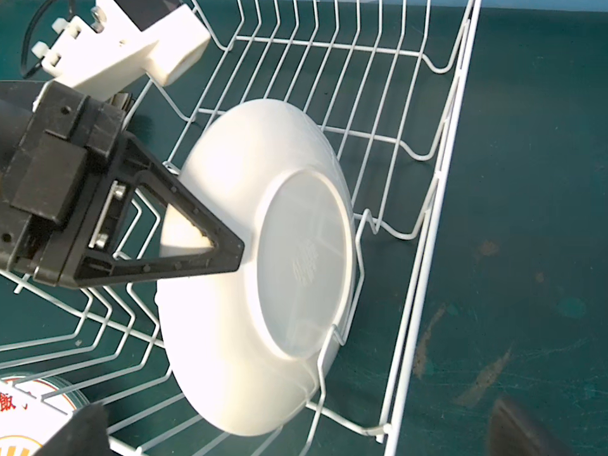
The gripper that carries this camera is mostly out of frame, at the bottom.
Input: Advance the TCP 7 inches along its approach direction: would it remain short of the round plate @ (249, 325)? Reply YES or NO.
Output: NO
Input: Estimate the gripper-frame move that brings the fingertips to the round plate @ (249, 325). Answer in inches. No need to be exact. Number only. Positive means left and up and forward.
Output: [1, -3, 5]
